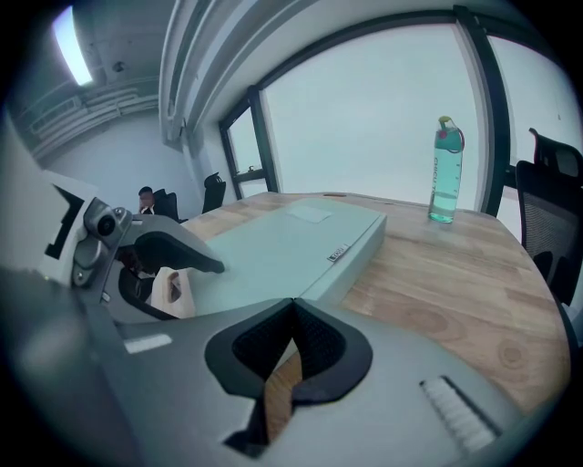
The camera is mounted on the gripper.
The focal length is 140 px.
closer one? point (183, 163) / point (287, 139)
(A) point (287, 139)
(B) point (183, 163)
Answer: A
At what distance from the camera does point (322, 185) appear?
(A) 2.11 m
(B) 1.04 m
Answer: B
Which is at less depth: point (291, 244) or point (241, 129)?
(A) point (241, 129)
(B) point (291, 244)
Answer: B
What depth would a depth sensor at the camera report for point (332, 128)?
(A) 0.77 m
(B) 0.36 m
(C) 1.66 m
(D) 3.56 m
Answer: A
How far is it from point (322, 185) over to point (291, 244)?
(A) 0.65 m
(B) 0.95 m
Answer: B
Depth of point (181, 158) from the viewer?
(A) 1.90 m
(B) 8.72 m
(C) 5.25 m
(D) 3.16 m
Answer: A
